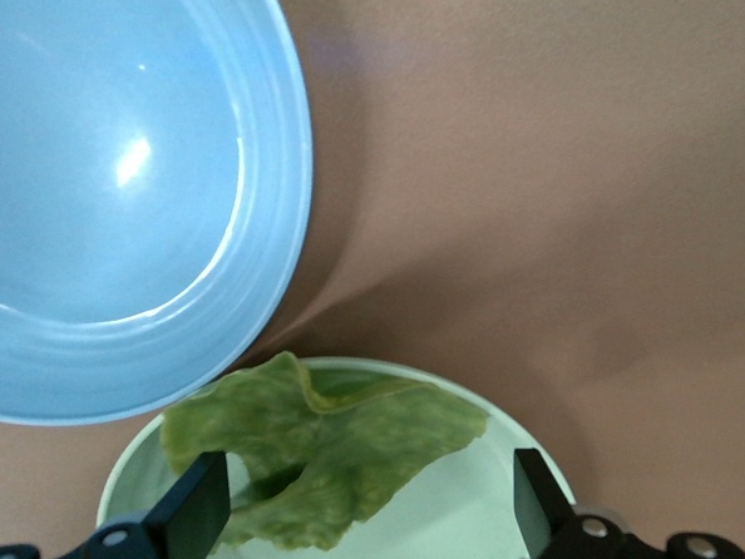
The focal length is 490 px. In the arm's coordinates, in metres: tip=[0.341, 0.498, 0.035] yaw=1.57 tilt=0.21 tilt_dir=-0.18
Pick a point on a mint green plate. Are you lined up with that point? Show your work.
Mint green plate: at (464, 530)
Where the gripper would land: (376, 426)
Offset right in the image ≈ 0.036 m
Offset up in the image ≈ -0.066 m
Image right, in the arm's axes = (cos(yaw), sin(yaw)) = (cos(1.57), sin(1.57)) = (0.001, 1.000)
Image up, in the arm's axes = (-sin(yaw), cos(yaw)) = (-1.000, 0.001)
Move = offset right · image right + offset up · image up = 0.036 · (0.001, 1.000) + (-0.066) · (-1.000, 0.001) = (0.066, 0.036) m
Target = tip + move = (0.341, 0.498) + (0.066, 0.036) = (0.407, 0.534) m
Length of the move = √(0.066² + 0.036²) = 0.075 m
Lined up (within 0.02 m)? 0.075 ≥ 0.02, so no
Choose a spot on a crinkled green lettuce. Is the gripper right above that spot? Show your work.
Crinkled green lettuce: at (326, 460)
Where the gripper would land: (376, 426)
Offset right in the image ≈ -0.020 m
Offset up in the image ≈ -0.015 m
Image right, in the arm's axes = (cos(yaw), sin(yaw)) = (cos(1.57), sin(1.57)) = (0.001, 1.000)
Image up, in the arm's axes = (-sin(yaw), cos(yaw)) = (-1.000, 0.001)
Move = offset right · image right + offset up · image up = -0.020 · (0.001, 1.000) + (-0.015) · (-1.000, 0.001) = (0.015, -0.020) m
Target = tip + move = (0.341, 0.498) + (0.015, -0.020) = (0.356, 0.478) m
Length of the move = √(0.015² + (-0.020)²) = 0.025 m
Lined up (within 0.02 m)? 0.025 ≥ 0.02, so no
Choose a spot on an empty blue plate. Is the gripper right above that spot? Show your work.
Empty blue plate: at (113, 189)
Where the gripper would land: (376, 426)
Offset right in the image ≈ -0.094 m
Offset up in the image ≈ 0.085 m
Image right, in the arm's axes = (cos(yaw), sin(yaw)) = (cos(1.57), sin(1.57)) = (0.001, 1.000)
Image up, in the arm's axes = (-sin(yaw), cos(yaw)) = (-1.000, 0.001)
Move = offset right · image right + offset up · image up = -0.094 · (0.001, 1.000) + 0.085 · (-1.000, 0.001) = (-0.085, -0.094) m
Target = tip + move = (0.341, 0.498) + (-0.085, -0.094) = (0.256, 0.404) m
Length of the move = √((-0.085)² + (-0.094)²) = 0.127 m
Lined up (within 0.02 m)? 0.127 ≥ 0.02, so no
